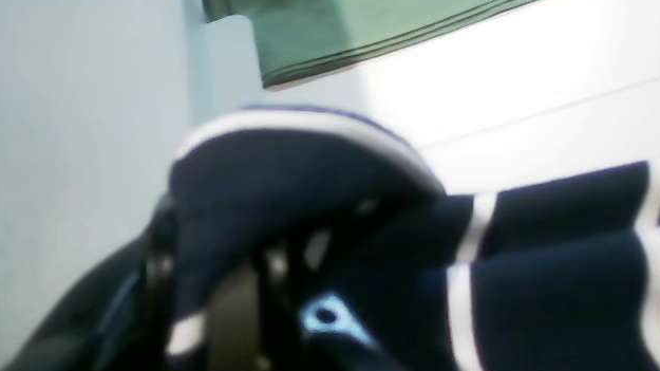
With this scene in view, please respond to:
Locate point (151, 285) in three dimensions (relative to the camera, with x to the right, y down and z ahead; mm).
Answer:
(-30, 17, 91)

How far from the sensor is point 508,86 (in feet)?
2.233

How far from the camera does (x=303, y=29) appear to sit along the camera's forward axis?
0.802m

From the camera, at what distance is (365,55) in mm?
760

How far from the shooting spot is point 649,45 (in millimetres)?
668

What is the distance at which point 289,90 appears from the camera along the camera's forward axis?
0.761m

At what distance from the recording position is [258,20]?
836mm

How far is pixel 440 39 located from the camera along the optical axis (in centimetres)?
74.3

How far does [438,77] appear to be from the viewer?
71.1 centimetres

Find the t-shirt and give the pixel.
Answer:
(632, 294)
